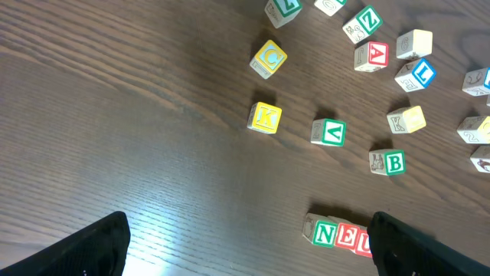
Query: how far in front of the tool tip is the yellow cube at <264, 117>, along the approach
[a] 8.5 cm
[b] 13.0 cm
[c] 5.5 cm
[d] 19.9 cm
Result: d
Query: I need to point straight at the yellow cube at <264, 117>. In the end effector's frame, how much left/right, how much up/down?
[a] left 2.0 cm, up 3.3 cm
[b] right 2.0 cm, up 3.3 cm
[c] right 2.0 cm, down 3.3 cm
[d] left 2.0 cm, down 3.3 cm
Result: c
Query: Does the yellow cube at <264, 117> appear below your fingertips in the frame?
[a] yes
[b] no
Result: b
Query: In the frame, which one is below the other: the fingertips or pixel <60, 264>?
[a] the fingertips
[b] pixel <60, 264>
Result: b
